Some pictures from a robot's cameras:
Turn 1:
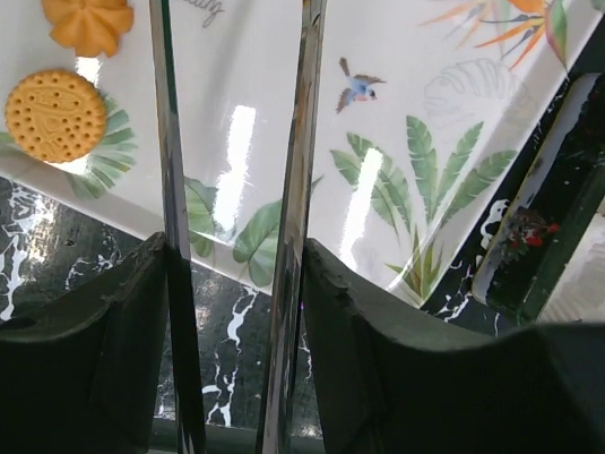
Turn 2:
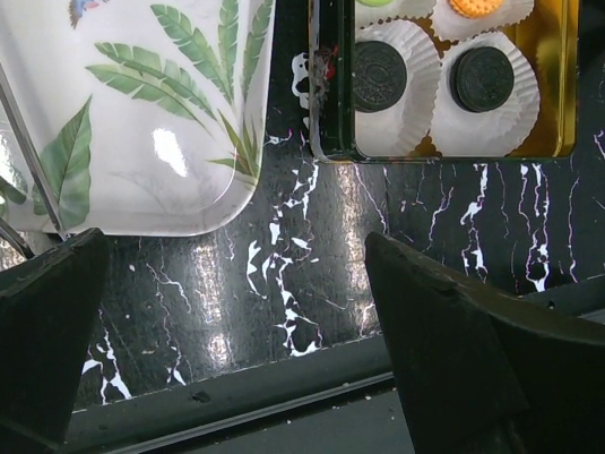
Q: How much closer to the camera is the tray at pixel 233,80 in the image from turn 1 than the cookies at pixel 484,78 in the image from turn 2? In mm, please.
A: 65 mm
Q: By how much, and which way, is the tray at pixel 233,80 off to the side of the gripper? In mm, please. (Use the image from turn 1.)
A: 5 mm left
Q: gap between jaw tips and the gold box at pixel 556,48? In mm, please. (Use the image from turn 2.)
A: About 285 mm
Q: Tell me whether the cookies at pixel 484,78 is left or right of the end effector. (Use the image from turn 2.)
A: Right
